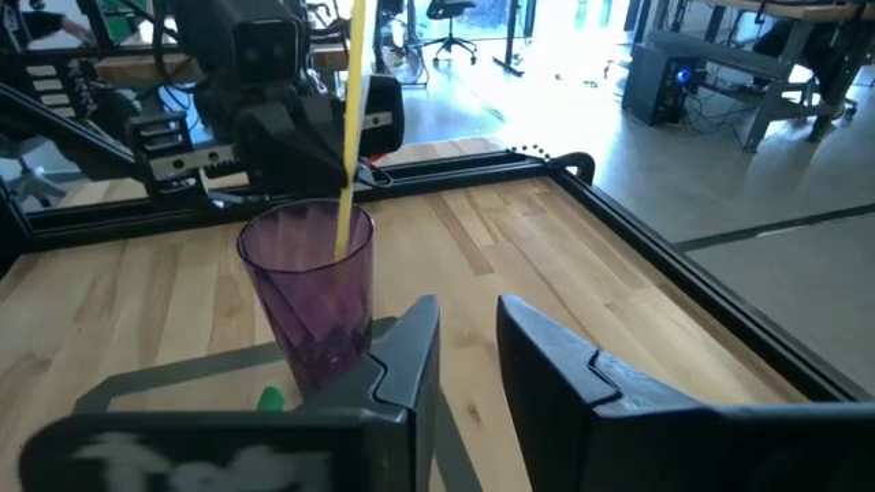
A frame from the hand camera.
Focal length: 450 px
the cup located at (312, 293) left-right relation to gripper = left
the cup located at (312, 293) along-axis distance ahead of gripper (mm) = 153
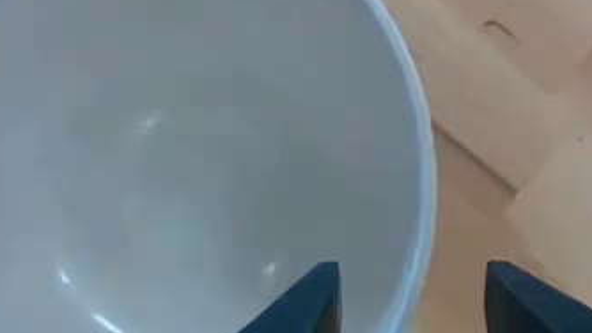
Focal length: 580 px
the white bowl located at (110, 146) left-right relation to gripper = left
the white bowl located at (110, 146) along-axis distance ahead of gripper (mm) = 88
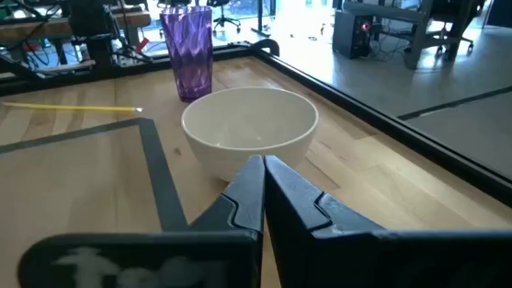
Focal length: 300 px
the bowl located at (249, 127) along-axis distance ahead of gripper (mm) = 271
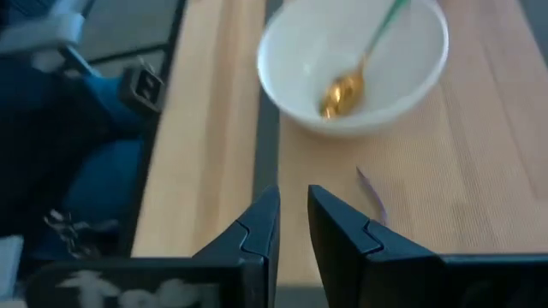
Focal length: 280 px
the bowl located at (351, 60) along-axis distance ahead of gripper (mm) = 209
